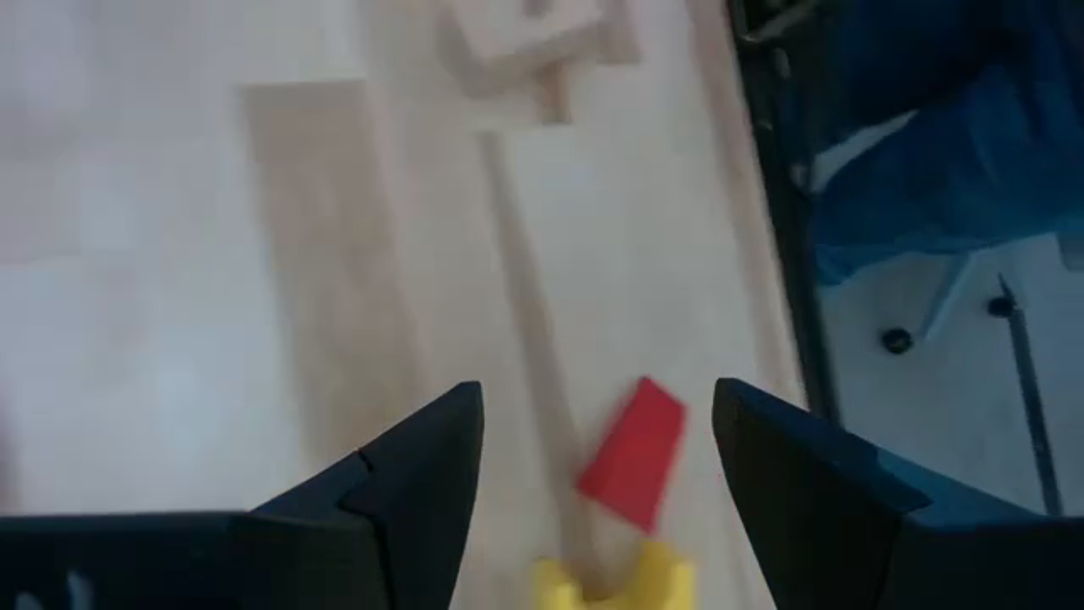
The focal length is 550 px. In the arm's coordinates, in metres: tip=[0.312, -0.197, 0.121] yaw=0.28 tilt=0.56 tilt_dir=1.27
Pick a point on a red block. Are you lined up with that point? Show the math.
Red block: pixel (622, 480)
Where the gripper would land: (474, 389)
Error right in the picture ≈ 0.059 m
Error up in the picture ≈ -0.038 m
Picture right, in the arm's axes = (cos(yaw), sin(yaw)) = (cos(0.28), sin(0.28)) = (0.961, 0.276)
Picture up, in the arm's axes = (-sin(yaw), cos(yaw)) = (-0.276, 0.961)
Move = error right × picture right + error up × picture up = 0.059 × (0.961, 0.276) + (-0.038) × (-0.276, 0.961) = (0.067, -0.020) m
New position = tip + move = (0.312, -0.197) + (0.067, -0.020) = (0.379, -0.217) m
Length of the move = √(0.067² + (-0.020)²) = 0.070 m
Lined up (within 0.02 m)? 0.070 ≥ 0.02, so no
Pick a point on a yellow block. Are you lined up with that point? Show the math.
Yellow block: pixel (559, 587)
Where the gripper would land: (474, 389)
Error right in the picture ≈ 0.032 m
Error up in the picture ≈ -0.077 m
Picture right, in the arm's axes = (cos(yaw), sin(yaw)) = (cos(0.28), sin(0.28)) = (0.961, 0.276)
Picture up, in the arm's axes = (-sin(yaw), cos(yaw)) = (-0.276, 0.961)
Move = error right × picture right + error up × picture up = 0.032 × (0.961, 0.276) + (-0.077) × (-0.276, 0.961) = (0.052, -0.065) m
New position = tip + move = (0.312, -0.197) + (0.052, -0.065) = (0.364, -0.262) m
Length of the move = √(0.052² + (-0.065)²) = 0.083 m
Lined up (within 0.02 m)? 0.083 ≥ 0.02, so no
